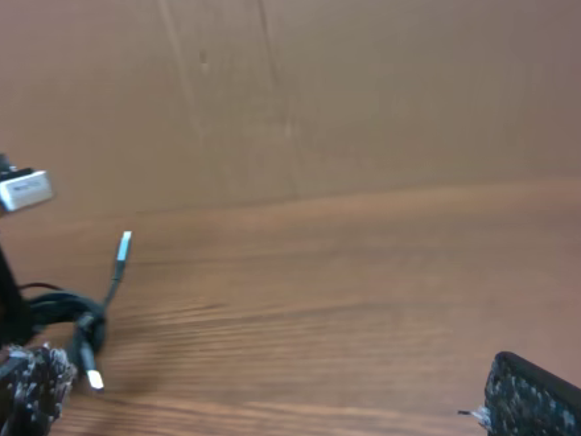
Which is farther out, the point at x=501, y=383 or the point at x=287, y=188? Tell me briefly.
The point at x=287, y=188 is further away.
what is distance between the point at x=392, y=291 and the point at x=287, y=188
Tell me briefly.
Around 11.5 inches.
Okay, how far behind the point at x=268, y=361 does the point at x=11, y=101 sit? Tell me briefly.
By about 13.3 inches.
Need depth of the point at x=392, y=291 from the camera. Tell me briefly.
Approximately 16.3 inches.
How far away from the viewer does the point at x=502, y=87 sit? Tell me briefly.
About 21.1 inches from the camera.
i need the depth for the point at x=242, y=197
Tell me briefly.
Looks like 27.0 inches.
